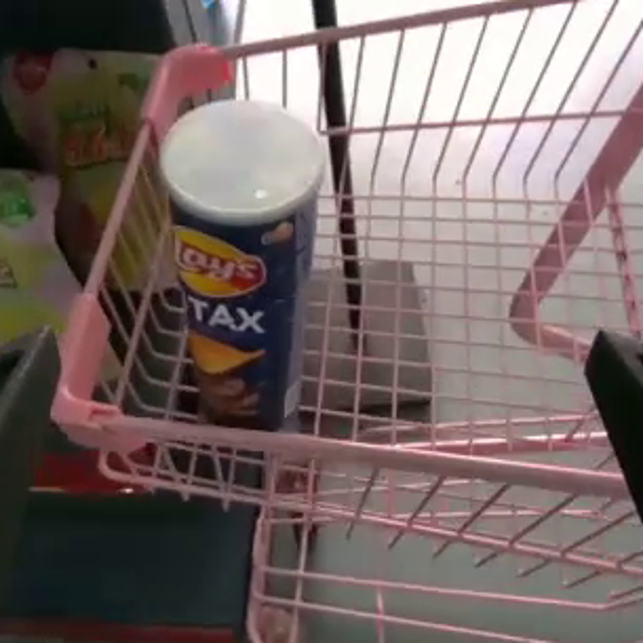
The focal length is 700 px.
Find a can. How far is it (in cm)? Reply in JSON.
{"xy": [243, 157], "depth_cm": 29.0}
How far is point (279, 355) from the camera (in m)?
0.376
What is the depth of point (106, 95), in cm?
55.0
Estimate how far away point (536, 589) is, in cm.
94.5
